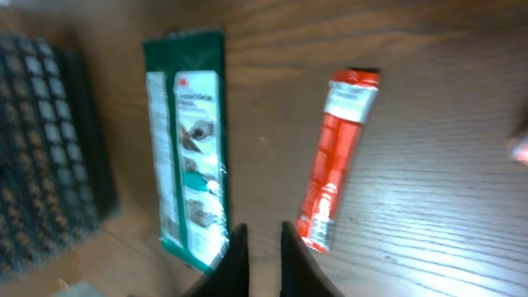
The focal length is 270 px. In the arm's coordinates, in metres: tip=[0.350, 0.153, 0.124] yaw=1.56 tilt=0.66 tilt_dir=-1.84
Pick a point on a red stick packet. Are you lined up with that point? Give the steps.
Red stick packet: at (355, 82)
Where the gripper would land if lowered vertically: (372, 156)
Offset right in the image: about -0.018 m
Offset up in the image: about 0.052 m
Image right, in the arm's axes = (cos(yaw), sin(yaw)) = (cos(1.56), sin(1.56)) = (0.011, 1.000)
Image up, in the arm's axes = (-sin(yaw), cos(yaw)) = (-1.000, 0.011)
Move = offset right * image right + offset up * image up = -0.018 * (0.011, 1.000) + 0.052 * (-1.000, 0.011) = (-0.052, -0.017) m
Goal = tip + move = (0.350, 0.153) + (-0.052, -0.017) = (0.298, 0.136) m
Distance to move = sqrt((-0.052)^2 + (-0.017)^2) = 0.055 m
Lined up (within 0.02 m)? 0.055 >= 0.02, so no
